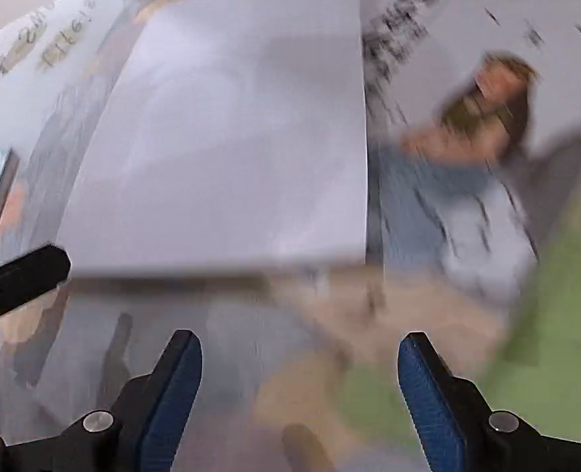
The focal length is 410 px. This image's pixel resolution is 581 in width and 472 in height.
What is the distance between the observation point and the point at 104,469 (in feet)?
0.21

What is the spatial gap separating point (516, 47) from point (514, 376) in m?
0.14

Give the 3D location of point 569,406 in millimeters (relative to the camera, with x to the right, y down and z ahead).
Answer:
(88, 54, 101)

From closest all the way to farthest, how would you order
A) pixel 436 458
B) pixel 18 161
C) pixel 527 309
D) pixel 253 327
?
1. pixel 436 458
2. pixel 527 309
3. pixel 253 327
4. pixel 18 161

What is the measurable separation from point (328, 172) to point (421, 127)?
0.04 metres

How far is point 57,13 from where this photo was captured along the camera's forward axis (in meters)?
0.39

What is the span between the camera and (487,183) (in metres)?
0.13

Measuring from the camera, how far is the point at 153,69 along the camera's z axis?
23.8 cm

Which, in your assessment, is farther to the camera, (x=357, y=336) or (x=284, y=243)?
(x=284, y=243)

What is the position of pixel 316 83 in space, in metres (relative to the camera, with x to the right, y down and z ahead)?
(0.012, -0.070, 0.180)

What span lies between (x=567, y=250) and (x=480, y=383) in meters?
0.05

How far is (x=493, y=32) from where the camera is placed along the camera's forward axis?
0.523 feet

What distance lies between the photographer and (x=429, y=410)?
0.09 metres

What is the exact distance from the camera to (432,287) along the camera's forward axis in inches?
4.95

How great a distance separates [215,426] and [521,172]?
147 millimetres

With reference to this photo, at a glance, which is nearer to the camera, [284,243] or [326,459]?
[326,459]

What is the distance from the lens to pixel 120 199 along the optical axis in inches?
8.06

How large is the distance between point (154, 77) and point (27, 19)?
40.6 cm

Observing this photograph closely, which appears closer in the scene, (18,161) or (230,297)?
(230,297)

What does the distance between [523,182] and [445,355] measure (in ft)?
0.21

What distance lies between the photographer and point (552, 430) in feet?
0.33

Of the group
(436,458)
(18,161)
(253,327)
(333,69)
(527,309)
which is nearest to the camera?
(436,458)

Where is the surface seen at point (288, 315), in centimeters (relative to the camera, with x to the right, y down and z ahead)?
(-0.1, 3.0, 15.5)
